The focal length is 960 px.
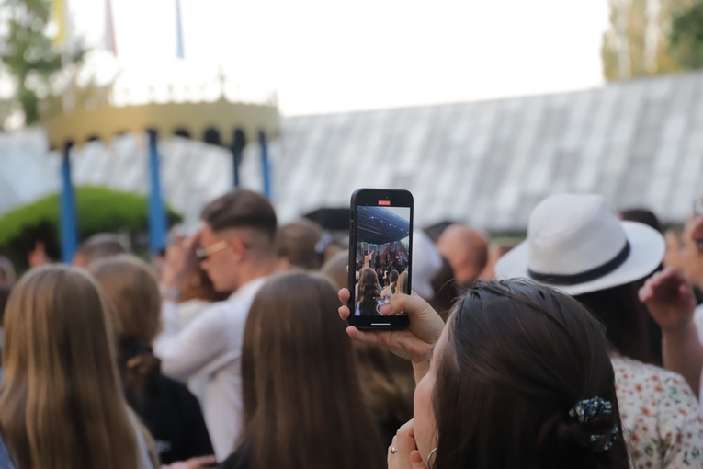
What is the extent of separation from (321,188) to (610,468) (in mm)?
22808

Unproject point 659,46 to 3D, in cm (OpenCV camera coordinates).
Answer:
(1135, -693, 3541)

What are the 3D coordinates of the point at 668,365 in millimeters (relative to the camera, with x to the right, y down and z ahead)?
(1127, 466, 3414)

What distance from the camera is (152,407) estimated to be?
3.86 meters

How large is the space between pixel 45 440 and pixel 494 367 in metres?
1.95

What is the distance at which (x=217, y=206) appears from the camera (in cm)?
477

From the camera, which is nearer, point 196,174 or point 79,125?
point 79,125

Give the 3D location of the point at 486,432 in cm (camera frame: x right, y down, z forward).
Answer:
(22, 33, 158)

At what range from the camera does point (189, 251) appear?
5230 millimetres

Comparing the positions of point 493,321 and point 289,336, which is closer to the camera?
point 493,321

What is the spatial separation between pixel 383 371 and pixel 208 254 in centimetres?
150

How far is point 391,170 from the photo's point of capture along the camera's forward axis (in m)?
23.9

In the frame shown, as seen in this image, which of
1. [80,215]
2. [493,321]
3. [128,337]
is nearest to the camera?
[493,321]

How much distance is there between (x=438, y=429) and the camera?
5.44 ft

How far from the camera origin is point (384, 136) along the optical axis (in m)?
24.8

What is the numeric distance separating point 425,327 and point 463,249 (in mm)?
4833

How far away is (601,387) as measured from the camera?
1.63m

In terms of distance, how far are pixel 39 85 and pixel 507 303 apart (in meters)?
40.7

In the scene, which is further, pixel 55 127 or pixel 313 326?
pixel 55 127

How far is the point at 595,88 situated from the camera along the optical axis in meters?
22.9

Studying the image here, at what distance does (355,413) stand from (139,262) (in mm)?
1743

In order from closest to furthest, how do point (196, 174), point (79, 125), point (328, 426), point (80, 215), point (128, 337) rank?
point (328, 426) < point (128, 337) < point (79, 125) < point (80, 215) < point (196, 174)

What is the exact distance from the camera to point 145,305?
4.21 metres
